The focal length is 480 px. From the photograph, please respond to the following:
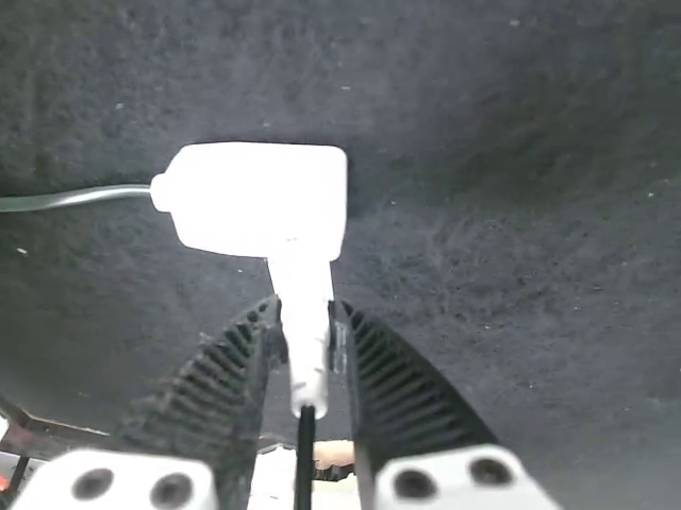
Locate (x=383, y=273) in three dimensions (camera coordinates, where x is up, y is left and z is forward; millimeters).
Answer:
(-9, -18, 173)

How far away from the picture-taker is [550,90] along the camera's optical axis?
126 millimetres

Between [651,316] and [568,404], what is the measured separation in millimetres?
62

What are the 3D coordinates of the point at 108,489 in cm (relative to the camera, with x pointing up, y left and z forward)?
(-3.7, 3.5, 7.5)

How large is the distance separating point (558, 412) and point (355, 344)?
0.514ft

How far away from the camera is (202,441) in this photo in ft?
0.271

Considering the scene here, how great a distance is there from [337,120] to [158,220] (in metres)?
0.072

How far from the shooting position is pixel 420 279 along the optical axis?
0.569 feet

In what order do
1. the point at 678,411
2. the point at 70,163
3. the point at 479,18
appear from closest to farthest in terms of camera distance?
the point at 479,18 < the point at 70,163 < the point at 678,411

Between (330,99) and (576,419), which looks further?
(576,419)

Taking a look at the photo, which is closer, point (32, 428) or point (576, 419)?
point (576, 419)

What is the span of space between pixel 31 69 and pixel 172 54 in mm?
41

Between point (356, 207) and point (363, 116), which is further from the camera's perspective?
point (356, 207)

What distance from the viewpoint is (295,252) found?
133 millimetres

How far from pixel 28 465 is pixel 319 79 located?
0.307m

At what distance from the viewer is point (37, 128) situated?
5.66 inches

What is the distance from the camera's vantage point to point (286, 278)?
132 millimetres

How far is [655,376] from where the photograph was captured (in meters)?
0.199

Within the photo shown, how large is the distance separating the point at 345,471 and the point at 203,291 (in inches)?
6.19

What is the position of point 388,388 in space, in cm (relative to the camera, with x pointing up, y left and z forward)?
(-2.8, -1.1, 9.7)

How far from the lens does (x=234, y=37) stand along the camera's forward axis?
123 millimetres

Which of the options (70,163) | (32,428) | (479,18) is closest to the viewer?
(479,18)

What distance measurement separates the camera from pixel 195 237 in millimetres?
145
